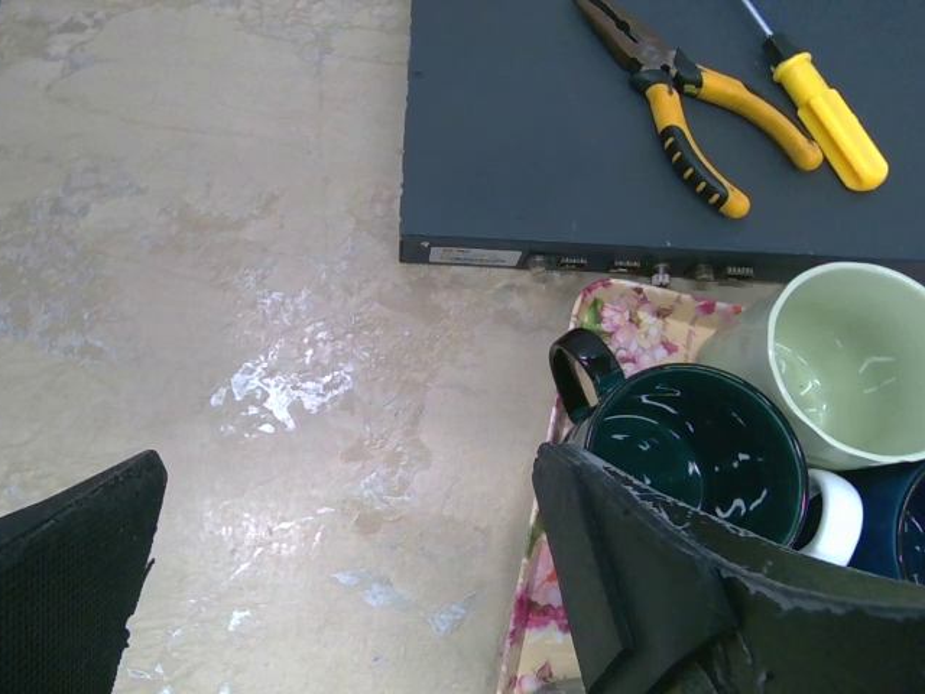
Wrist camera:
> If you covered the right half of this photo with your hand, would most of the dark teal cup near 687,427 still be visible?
no
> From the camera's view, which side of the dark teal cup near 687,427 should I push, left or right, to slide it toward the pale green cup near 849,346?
left
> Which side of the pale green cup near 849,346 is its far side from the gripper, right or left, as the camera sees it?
right
